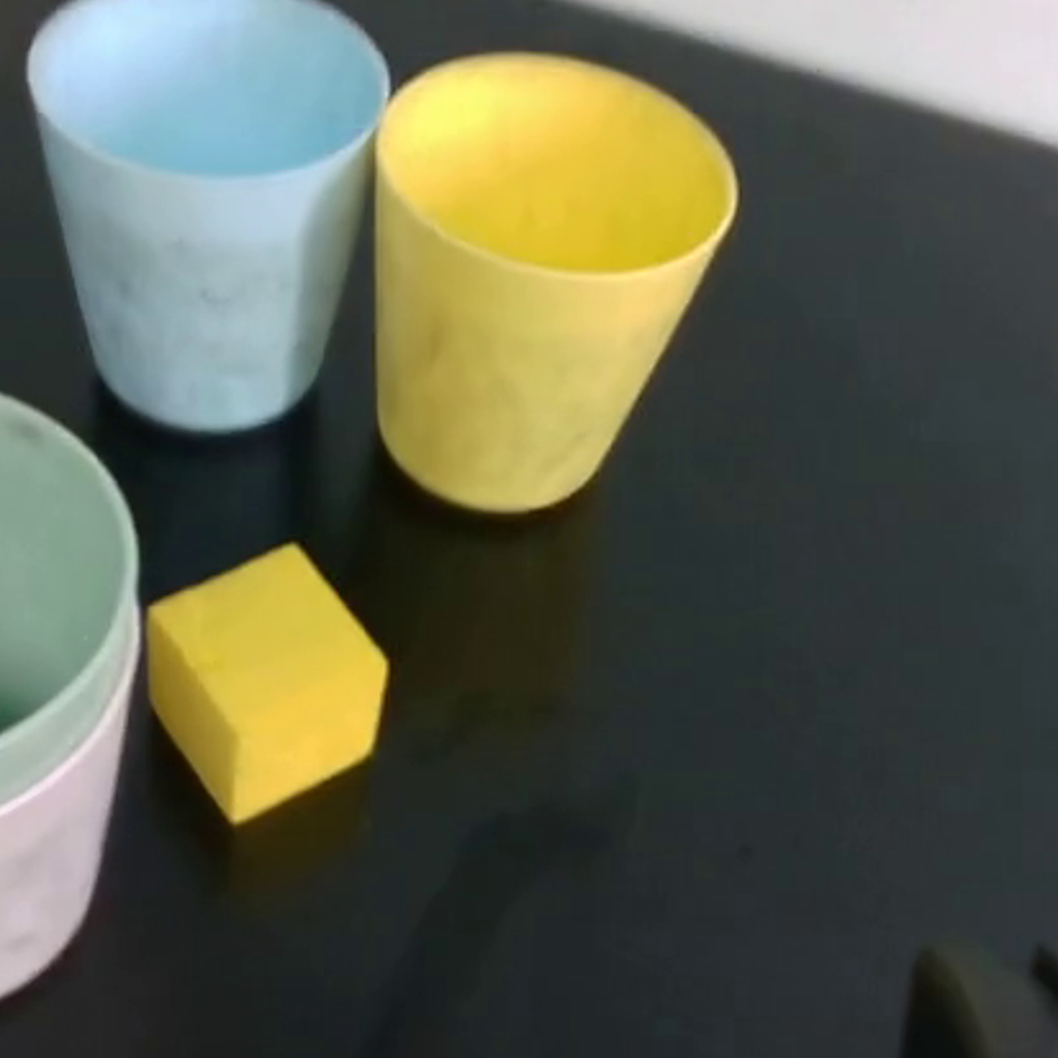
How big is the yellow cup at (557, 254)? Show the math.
True size ≈ 10.5 cm
Edges: (557, 57), (557, 504)
Apparent size = 504 - 57 = 447 px
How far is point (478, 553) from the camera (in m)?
0.381
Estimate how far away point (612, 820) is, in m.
0.339
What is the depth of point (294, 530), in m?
0.378
